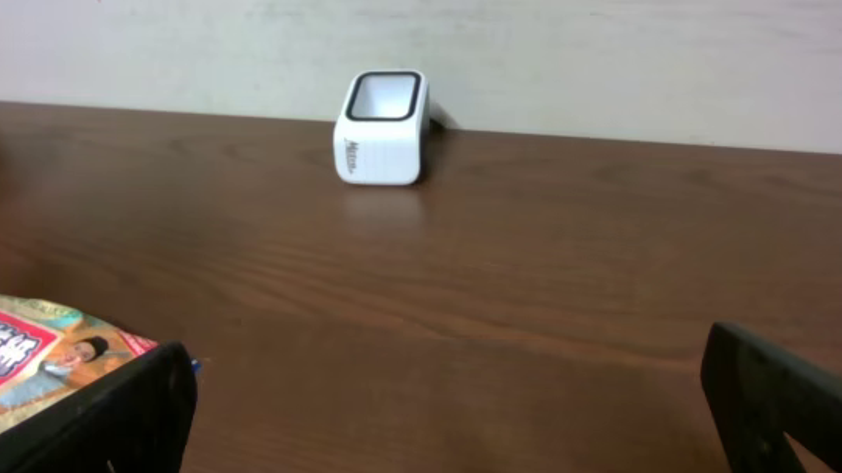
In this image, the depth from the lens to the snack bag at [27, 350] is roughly 11.6 inches.
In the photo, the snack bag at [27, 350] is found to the left of the gripper.
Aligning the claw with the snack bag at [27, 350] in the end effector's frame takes 9.5 inches left and 5.3 inches down.
